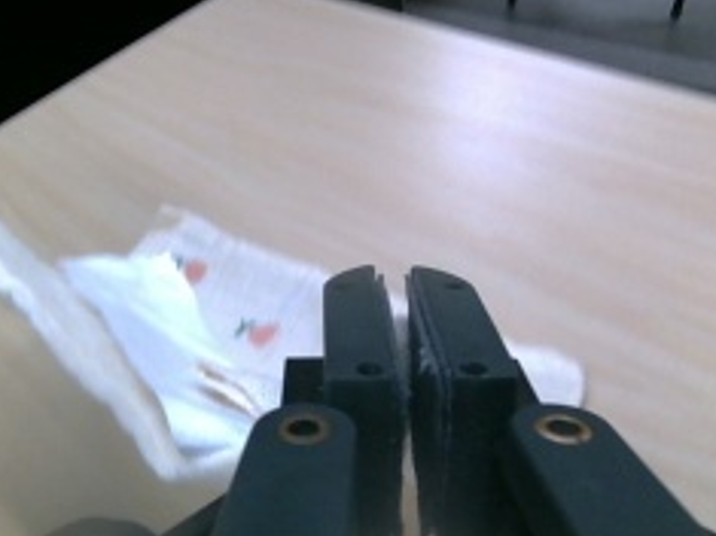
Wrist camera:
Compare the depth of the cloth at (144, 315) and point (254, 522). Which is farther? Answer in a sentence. The cloth at (144, 315) is more distant.
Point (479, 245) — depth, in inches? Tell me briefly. About 14.7 inches from the camera.
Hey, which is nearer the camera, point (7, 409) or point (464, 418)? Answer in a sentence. Point (464, 418) is in front.
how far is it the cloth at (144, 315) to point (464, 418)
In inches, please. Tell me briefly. Roughly 11.6 inches in a straight line.
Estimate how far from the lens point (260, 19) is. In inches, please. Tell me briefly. Depth: 23.7 inches.
